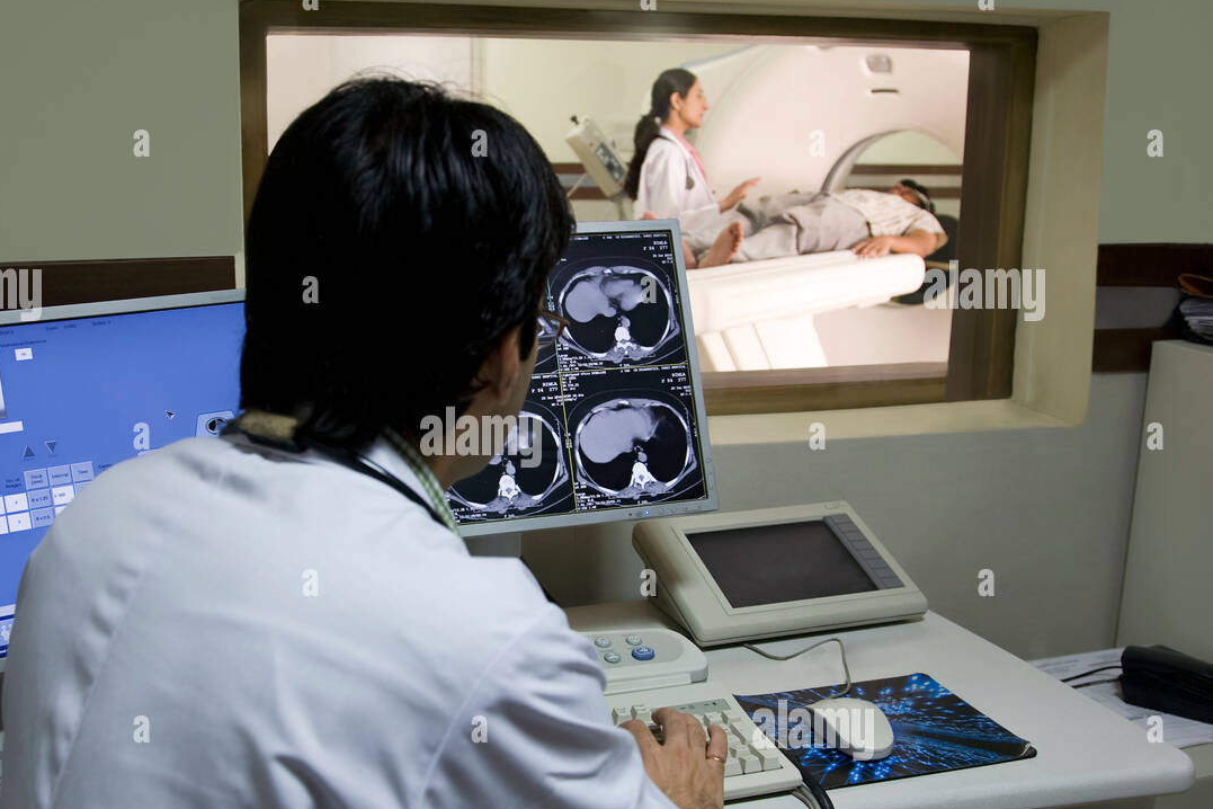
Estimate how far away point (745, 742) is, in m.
1.437
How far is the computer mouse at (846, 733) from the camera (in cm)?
149.2
